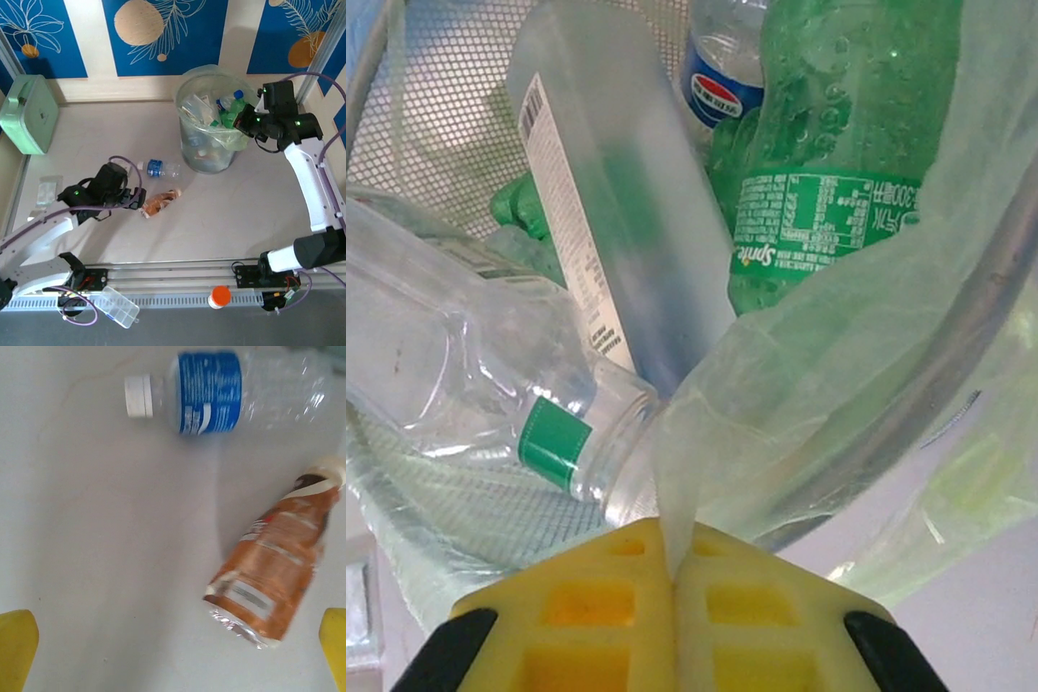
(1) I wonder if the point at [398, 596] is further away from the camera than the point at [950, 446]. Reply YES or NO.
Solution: YES
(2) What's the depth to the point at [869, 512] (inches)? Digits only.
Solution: 14.6
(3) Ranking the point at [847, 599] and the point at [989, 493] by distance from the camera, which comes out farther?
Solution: point at [989, 493]
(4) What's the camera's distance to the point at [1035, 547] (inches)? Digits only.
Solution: 12.8
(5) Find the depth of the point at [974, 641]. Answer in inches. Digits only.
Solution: 13.1
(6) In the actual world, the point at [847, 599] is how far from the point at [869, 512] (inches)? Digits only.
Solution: 12.9
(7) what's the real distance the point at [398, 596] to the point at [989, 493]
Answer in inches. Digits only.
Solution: 23.3
